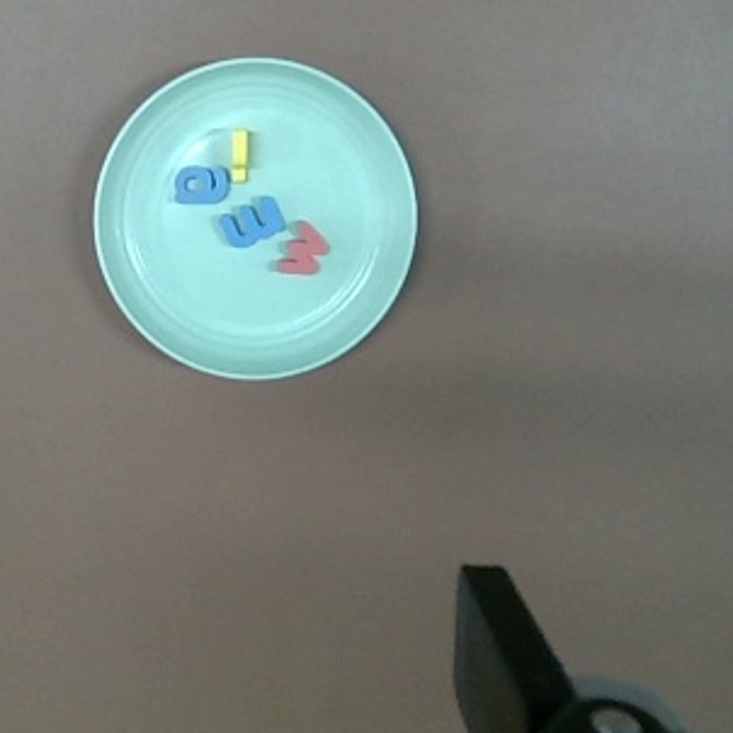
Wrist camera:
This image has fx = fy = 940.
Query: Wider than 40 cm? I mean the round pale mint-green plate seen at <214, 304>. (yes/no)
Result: no
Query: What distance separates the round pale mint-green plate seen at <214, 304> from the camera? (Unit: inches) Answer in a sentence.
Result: From the viewpoint of this photo, the round pale mint-green plate seen at <214, 304> is 23.9 in away.
